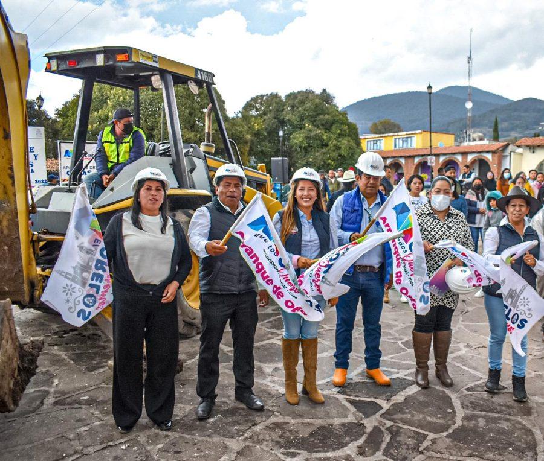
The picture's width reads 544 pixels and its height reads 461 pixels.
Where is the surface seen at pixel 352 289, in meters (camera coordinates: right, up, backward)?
(0.72, -0.54, -4.68)

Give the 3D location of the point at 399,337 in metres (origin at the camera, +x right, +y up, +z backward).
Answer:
(1.51, -1.27, -6.15)

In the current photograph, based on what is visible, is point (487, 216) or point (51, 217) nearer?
point (51, 217)

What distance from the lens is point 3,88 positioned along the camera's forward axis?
3.28 metres

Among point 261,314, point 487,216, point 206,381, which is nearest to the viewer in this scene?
point 206,381

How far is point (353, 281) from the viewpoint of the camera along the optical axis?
4676 mm

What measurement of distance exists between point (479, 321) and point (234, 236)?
164 inches

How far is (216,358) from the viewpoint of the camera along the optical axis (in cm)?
416

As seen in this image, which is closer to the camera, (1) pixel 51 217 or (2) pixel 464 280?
(2) pixel 464 280

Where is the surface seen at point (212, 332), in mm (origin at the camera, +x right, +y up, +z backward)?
(-469, -802, -4090)

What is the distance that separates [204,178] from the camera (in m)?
6.59

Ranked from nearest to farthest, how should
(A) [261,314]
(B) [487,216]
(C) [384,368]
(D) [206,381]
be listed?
(D) [206,381] < (C) [384,368] < (A) [261,314] < (B) [487,216]

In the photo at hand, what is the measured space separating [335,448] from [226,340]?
264cm

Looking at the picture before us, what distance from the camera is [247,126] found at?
37.8 metres

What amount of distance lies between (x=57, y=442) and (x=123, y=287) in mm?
1160

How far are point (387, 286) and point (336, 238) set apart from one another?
2.30 feet

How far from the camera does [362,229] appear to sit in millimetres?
4758

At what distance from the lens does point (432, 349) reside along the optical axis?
567 centimetres

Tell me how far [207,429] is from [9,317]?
1601mm

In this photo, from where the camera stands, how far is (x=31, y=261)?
3854 millimetres

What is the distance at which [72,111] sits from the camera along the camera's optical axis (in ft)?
95.7

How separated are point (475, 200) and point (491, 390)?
6.17 metres

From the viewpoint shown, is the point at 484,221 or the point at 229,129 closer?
the point at 484,221
